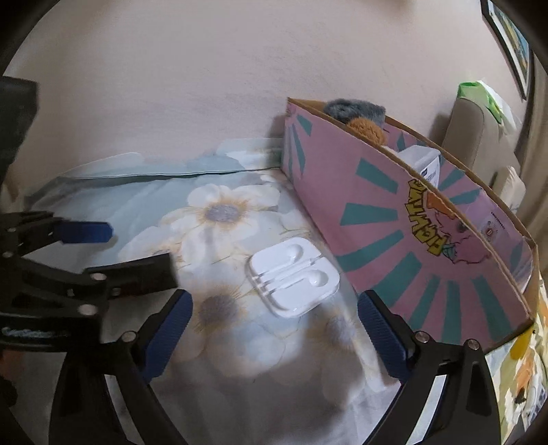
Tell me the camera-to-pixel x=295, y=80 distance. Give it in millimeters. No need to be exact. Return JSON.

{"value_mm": 238}

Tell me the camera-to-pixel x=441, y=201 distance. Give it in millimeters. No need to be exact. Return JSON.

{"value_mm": 78}

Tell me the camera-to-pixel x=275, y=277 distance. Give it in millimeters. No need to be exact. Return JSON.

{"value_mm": 147}

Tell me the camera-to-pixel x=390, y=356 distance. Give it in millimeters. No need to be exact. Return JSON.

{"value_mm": 67}

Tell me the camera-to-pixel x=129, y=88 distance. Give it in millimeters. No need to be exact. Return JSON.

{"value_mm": 173}

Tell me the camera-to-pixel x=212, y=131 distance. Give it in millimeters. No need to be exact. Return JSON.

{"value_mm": 256}

